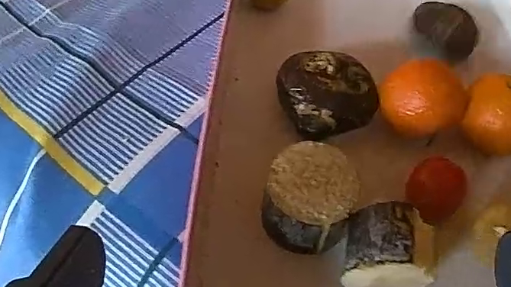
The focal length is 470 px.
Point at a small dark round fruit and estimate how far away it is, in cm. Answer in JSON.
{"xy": [446, 29], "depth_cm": 25.6}
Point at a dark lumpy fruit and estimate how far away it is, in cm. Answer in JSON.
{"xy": [326, 90], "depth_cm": 20.7}
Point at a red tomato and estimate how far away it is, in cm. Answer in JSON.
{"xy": [437, 185], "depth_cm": 18.0}
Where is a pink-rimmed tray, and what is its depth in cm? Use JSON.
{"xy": [227, 33], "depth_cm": 22.4}
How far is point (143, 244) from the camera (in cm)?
17.1
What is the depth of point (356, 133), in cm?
22.2
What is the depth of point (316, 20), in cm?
28.3
